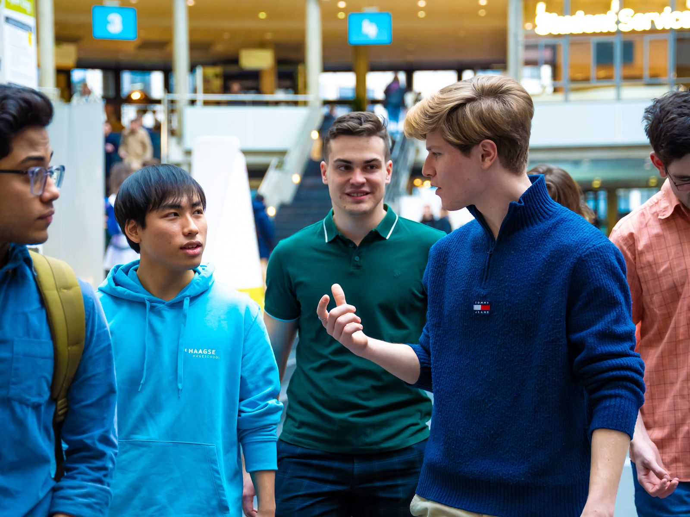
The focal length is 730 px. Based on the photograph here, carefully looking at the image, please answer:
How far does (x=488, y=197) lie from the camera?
1.95 m

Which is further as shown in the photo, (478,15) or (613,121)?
(478,15)

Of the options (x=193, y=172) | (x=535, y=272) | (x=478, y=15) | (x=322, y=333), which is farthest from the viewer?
(x=478, y=15)

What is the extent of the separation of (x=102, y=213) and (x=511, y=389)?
5.17 metres

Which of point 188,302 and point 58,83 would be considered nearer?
point 188,302

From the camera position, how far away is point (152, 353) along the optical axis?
2.30 meters

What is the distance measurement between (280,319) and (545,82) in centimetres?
2121

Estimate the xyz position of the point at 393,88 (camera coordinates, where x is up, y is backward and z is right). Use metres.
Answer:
(4.84, -20.88, 1.38)

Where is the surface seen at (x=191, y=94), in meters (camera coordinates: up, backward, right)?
(4.98, -22.25, -4.66)

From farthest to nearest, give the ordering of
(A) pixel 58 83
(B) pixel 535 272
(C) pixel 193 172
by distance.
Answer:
(A) pixel 58 83 → (C) pixel 193 172 → (B) pixel 535 272

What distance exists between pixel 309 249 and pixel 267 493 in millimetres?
1043

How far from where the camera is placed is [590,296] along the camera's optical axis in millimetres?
1741

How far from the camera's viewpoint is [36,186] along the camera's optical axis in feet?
5.13

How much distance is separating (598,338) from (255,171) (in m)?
22.7

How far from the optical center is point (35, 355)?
159 cm

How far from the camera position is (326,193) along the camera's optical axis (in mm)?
17500

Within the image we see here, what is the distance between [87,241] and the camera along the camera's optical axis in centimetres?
637

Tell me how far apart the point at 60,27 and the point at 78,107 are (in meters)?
22.1

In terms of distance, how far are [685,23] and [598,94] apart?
3.30m

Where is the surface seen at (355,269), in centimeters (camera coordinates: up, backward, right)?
(-4, -292, 4)

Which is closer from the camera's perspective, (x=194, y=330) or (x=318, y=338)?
(x=194, y=330)

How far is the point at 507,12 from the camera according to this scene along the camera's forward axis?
2488cm

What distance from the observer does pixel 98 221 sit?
634cm
